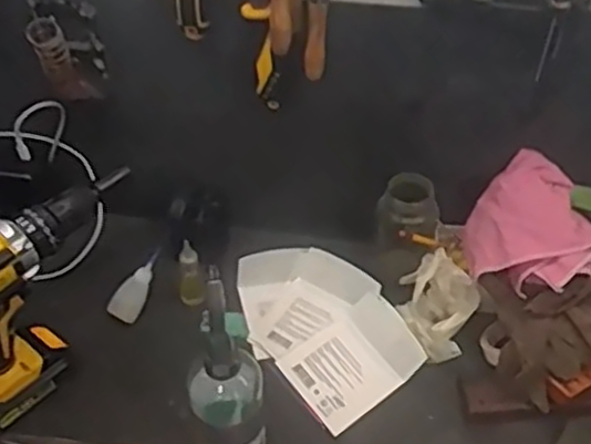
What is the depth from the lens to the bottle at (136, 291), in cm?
85.5
